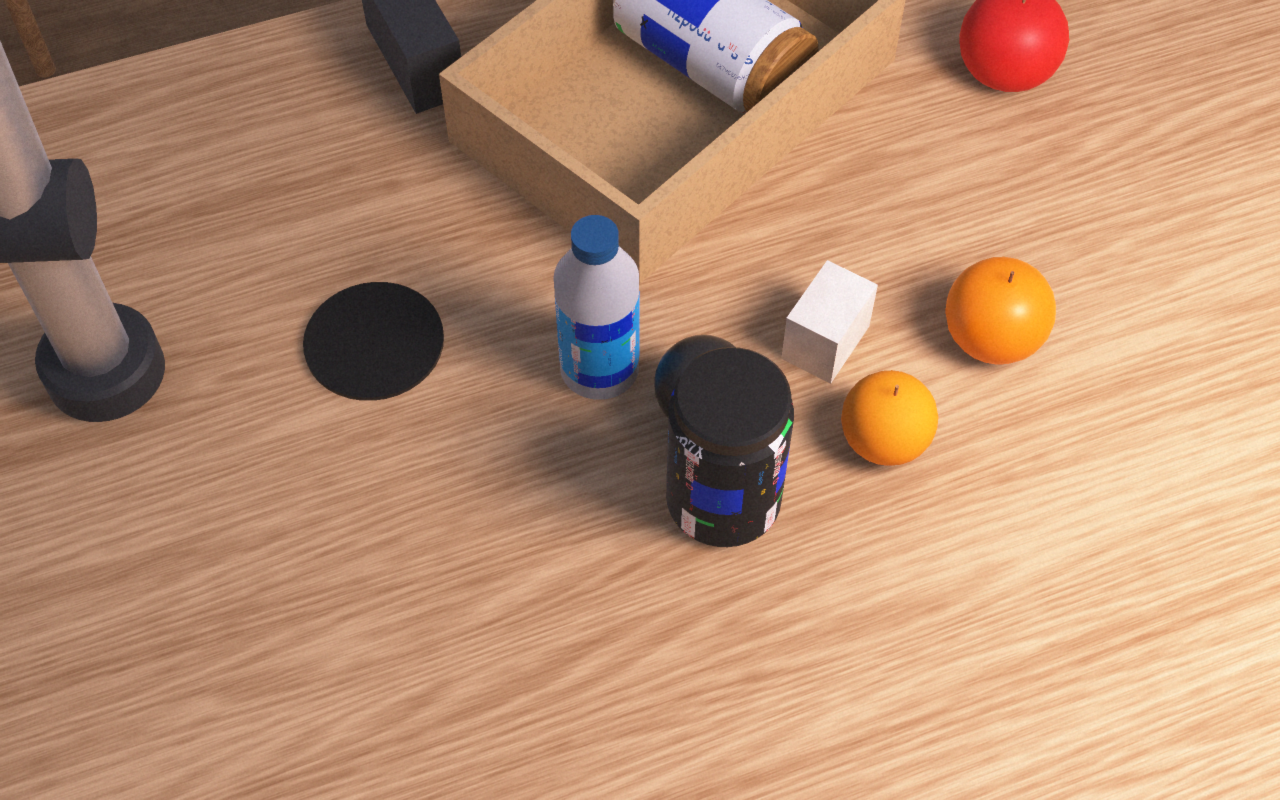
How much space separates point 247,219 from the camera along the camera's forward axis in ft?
4.103

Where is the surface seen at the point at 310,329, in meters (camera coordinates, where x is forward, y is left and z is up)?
(1.193, 0.235, 0.050)

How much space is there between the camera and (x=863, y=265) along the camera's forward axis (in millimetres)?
1228

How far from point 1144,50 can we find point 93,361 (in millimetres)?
840

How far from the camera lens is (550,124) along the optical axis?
129.6 cm

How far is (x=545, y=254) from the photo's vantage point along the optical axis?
1233mm

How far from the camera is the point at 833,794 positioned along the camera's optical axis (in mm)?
1017

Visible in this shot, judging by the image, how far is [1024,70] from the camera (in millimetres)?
1268

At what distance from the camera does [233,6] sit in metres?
2.466

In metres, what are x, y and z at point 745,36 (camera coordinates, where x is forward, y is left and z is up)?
(1.240, -0.078, 0.269)

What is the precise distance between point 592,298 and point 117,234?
0.401 metres

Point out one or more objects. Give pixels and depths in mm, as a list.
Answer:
- coaster (373, 341): 1188 mm
- block (828, 321): 1140 mm

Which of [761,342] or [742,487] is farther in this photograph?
[761,342]

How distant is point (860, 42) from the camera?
1.263 m

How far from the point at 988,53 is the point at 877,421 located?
1.129 ft

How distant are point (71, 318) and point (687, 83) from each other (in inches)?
20.04

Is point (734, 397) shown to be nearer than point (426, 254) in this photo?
Yes
